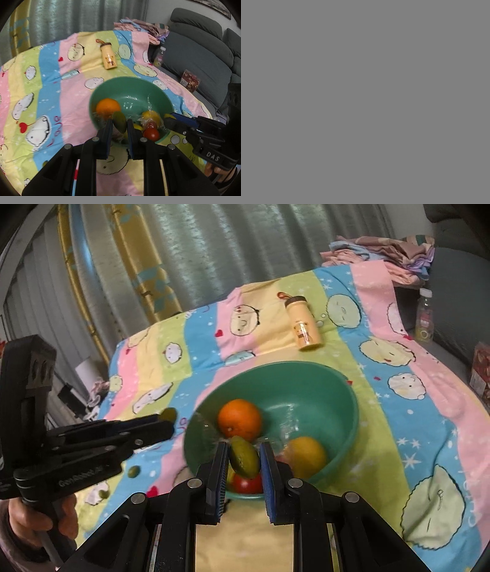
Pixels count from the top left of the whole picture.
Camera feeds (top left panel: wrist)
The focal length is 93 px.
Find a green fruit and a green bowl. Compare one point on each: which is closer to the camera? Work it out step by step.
Green fruit: at (120, 123), depth ≈ 11.5 cm
Green bowl: at (132, 90), depth ≈ 30.0 cm
Compare the depths: 11.5 < 30.0
Closer: green fruit
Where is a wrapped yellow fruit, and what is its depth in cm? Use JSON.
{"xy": [151, 116], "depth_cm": 21.1}
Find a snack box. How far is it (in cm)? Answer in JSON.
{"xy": [190, 80], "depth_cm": 43.9}
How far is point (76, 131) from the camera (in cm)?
21.8
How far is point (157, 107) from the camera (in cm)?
27.3
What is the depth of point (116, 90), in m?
0.284
